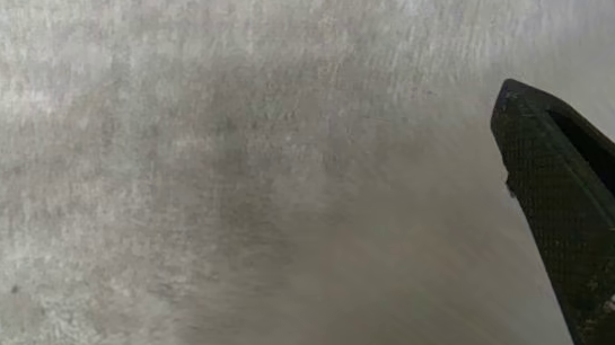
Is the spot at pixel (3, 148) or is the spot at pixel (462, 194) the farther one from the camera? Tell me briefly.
The spot at pixel (462, 194) is further.
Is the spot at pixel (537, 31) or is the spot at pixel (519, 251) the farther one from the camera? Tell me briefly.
The spot at pixel (519, 251) is further.
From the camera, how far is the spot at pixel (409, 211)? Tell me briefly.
387 mm or so.
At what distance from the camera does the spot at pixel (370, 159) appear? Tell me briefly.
It's roughly 368 mm from the lens.
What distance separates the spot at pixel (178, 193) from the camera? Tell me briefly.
Roughly 354 mm.
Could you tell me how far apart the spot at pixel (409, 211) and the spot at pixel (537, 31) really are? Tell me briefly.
Close to 104 mm.
